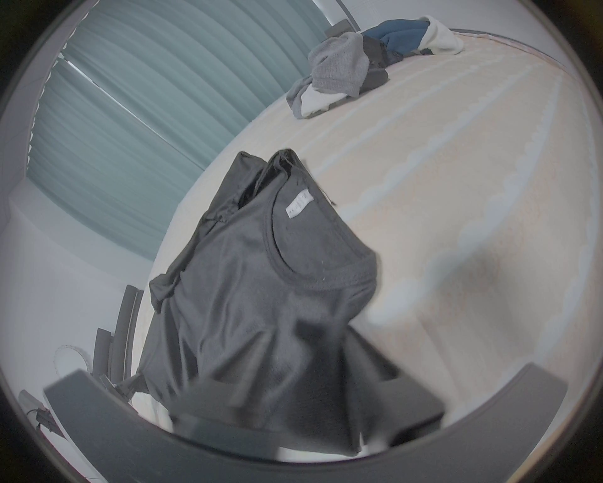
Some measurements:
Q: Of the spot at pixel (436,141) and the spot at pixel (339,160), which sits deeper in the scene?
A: the spot at pixel (339,160)
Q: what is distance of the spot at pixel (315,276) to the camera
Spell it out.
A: one hundred twenty millimetres
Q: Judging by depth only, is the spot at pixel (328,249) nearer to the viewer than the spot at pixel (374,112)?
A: yes
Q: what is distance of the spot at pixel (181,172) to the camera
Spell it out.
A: one thousand two hundred fifty-eight millimetres
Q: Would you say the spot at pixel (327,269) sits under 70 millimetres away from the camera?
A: no
